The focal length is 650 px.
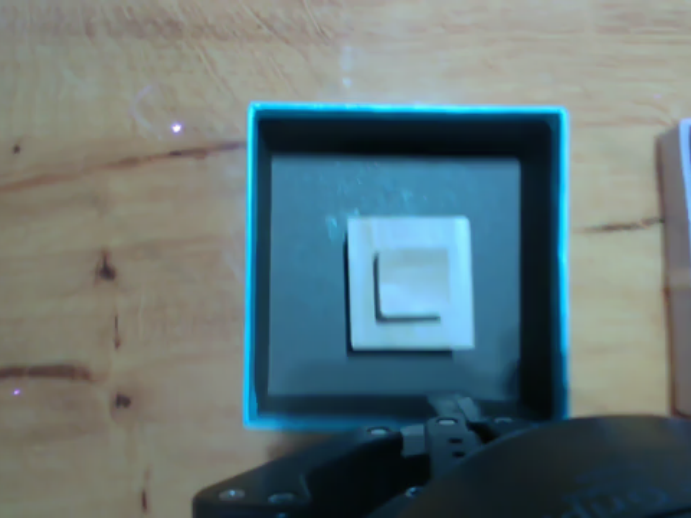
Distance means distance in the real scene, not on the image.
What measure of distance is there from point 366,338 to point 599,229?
0.451ft

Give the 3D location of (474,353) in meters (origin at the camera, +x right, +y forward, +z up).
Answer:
(0.066, 0.335, -0.049)

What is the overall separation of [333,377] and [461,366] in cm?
6.6

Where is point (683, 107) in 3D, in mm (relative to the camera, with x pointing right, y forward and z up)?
(178, 346, 80)

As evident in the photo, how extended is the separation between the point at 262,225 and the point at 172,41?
0.388ft

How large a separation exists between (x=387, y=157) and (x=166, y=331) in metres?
0.149

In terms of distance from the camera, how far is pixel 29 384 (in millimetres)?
344

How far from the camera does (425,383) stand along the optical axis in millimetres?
334

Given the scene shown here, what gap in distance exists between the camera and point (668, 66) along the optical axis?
348 mm

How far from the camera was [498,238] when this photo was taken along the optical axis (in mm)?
339

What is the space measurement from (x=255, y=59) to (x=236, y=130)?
0.040m

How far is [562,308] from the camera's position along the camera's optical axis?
12.27 inches

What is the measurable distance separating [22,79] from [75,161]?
54mm

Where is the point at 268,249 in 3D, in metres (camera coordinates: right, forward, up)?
(-0.040, 0.335, 0.005)

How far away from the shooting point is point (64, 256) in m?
0.348

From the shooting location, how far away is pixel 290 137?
334mm

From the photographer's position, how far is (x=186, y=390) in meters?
0.342

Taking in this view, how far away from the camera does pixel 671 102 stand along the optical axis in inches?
13.64
